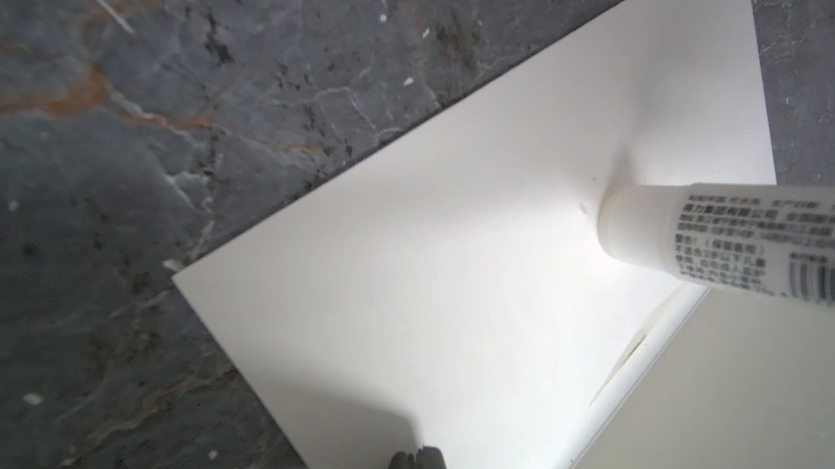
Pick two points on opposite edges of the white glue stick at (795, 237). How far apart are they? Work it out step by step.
Actual span ≈ 2.3 cm
Edges: (794, 299), (797, 187)
Apparent span = √((797 - 794)² + (299 - 187)²) = 112 px
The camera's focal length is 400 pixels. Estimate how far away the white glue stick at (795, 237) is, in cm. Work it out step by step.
Depth = focal length × actual span / apparent span = 400 × 2.3 / 112 = 8.2 cm
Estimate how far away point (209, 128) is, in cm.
7.3
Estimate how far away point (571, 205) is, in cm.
11.6
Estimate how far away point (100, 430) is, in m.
0.068
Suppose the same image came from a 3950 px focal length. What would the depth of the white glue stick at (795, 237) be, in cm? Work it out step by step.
Depth = focal length × actual span / apparent span = 3950 × 2.3 / 112 = 81.1 cm
